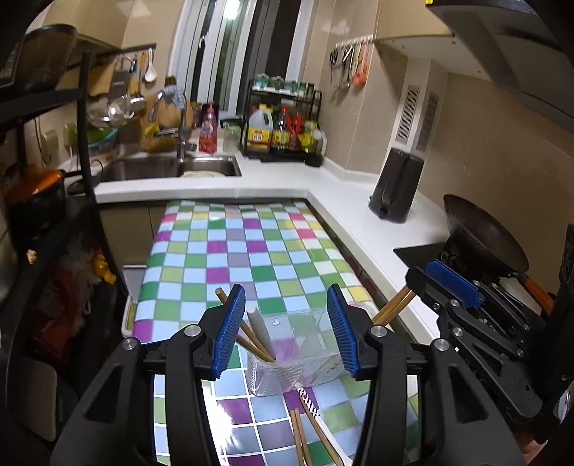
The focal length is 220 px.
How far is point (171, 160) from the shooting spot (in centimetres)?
97.5

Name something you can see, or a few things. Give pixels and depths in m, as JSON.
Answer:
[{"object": "smooth white counter", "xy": [359, 200], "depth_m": 0.824}, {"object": "table", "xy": [251, 251], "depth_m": 0.540}, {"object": "matt dark kettle", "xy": [396, 184], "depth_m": 0.646}]

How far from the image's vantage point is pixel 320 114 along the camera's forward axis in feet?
3.65

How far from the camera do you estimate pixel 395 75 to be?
735 mm

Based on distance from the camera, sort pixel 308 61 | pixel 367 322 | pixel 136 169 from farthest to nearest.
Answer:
pixel 308 61 > pixel 136 169 > pixel 367 322

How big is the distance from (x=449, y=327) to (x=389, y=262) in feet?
1.50

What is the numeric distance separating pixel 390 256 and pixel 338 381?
357mm

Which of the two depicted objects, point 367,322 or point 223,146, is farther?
point 223,146

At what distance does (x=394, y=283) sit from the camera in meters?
0.45

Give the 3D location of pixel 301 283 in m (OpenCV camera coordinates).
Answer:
(0.031, 0.111, 0.481)

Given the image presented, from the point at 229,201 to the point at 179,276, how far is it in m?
0.38

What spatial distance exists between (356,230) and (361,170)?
0.49 m

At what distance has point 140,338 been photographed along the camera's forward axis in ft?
0.93

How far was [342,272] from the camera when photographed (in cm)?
52.4

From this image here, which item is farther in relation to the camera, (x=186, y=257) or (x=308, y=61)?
(x=308, y=61)

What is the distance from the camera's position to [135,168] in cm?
92.4

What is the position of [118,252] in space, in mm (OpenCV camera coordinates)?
(-696, 81, 709)

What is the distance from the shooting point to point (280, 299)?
1.430 ft
